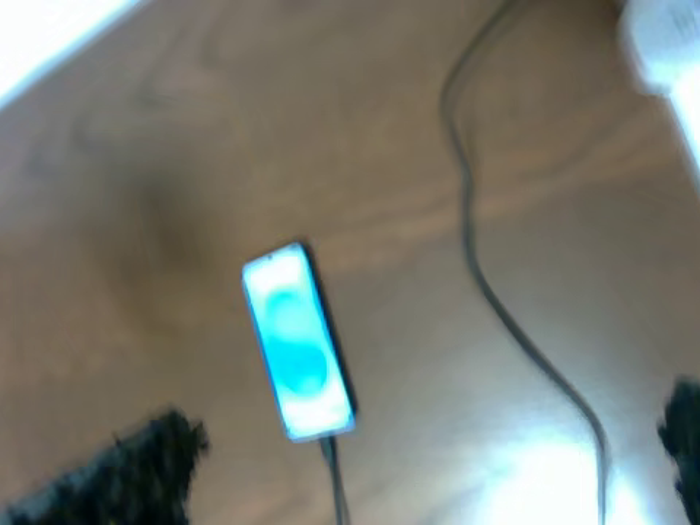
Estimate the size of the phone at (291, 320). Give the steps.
Real span: about 16.7 cm
Endpoints: (271, 252), (325, 435)
Apparent span = sqrt((325 - 271)^2 + (435 - 252)^2) = 191 px
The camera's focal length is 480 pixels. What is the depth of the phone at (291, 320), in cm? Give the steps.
Distance = focal length * real span / apparent span = 480 * 16.7 / 191 = 42.0 cm
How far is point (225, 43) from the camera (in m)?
0.447
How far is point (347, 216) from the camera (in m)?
0.400
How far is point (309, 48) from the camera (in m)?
0.412
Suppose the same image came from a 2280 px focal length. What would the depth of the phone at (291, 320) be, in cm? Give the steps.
Distance = focal length * real span / apparent span = 2280 * 16.7 / 191 = 199.4 cm
